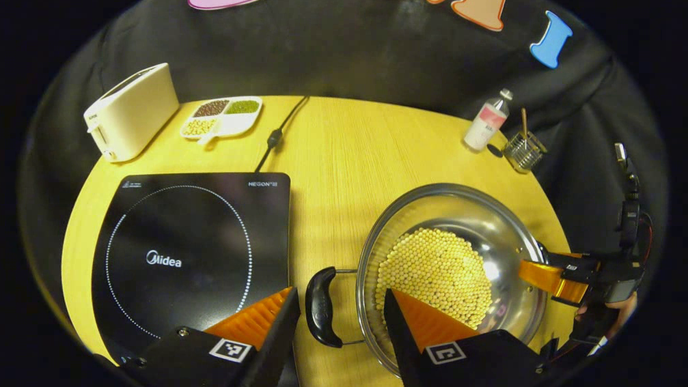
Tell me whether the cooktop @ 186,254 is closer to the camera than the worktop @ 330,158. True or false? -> True.
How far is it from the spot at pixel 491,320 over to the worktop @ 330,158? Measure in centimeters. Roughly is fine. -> 37 centimeters.
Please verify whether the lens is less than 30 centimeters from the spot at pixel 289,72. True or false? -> False.
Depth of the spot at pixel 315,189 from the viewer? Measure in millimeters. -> 309 millimeters.
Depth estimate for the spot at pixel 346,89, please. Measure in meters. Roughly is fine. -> 0.48 meters.
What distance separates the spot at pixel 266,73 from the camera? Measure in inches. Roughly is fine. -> 16 inches.
